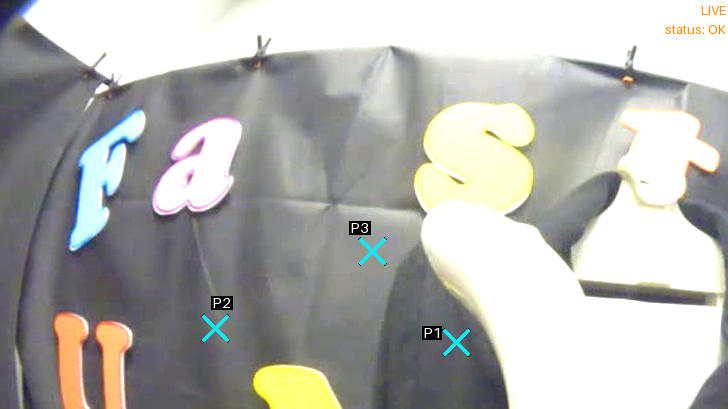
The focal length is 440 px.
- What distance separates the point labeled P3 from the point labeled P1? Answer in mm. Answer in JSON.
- {"estimate_mm": 397}
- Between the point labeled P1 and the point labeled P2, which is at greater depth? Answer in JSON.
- {"estimate": "point labeled P2"}
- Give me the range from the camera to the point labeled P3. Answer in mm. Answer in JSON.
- {"estimate_mm": 671}
